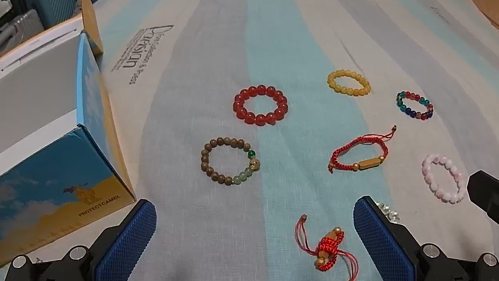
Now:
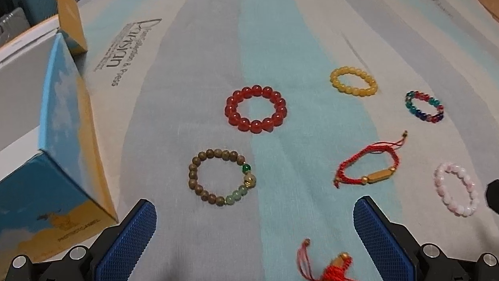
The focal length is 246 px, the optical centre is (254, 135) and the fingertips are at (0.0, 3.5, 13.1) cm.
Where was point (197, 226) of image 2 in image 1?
[208, 203]
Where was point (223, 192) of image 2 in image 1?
[231, 173]
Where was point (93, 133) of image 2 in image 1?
[113, 126]
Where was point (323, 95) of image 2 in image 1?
[321, 95]
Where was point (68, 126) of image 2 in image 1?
[96, 114]
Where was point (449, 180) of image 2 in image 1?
[436, 170]
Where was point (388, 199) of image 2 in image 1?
[378, 186]
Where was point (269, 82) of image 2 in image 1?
[272, 83]
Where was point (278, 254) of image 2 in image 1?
[278, 229]
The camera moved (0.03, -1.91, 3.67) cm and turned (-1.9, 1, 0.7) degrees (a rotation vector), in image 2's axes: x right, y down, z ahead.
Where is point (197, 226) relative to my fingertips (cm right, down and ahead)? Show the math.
In image 1: (208, 203)
Lens distortion: too large to triangulate
Depth by eye ≈ 20.3 cm
Right of the camera ≈ -5.0 cm
Down from the camera ≈ 8.1 cm
Offset = (right, down, depth) - fingertips = (-5.0, 8.1, 20.3) - (0.0, 3.5, 13.1) = (-5.0, 4.6, 7.2) cm
Would closing now pinch that exact spot? no
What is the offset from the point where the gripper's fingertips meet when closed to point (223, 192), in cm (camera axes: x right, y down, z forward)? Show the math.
In image 1: (231, 173)
Lens distortion: small
With the camera's turn undone = (231, 173) rotated by (1.9, -1, -0.7) degrees = (227, 165)
Parallax in y = 165 - 192 = -27 px
Pixels from centre = 165 - 135 = 30 px
Depth = (focal length × move down - pixels from centre × move ahead) / parallax = (246 × (-1.91) - 30 × 3.67) / (-27) = (-469.86 - 110.1) / (-27) = -579.96 / (-27) = 21.5 cm
Right of the camera = (x - centre x) × depth / focal length = (223 - 254) × 21.5 / 246 = -2.7 cm
Down from the camera = (y - centre y) × depth / focal length = (192 - 135) × 21.5 / 246 = 5.0 cm
Offset = (right, down, depth) - fingertips = (-2.7, 5.0, 21.5) - (0.0, 3.5, 13.1) = (-2.7, 1.5, 8.4) cm
Would closing now pinch that exact spot? no
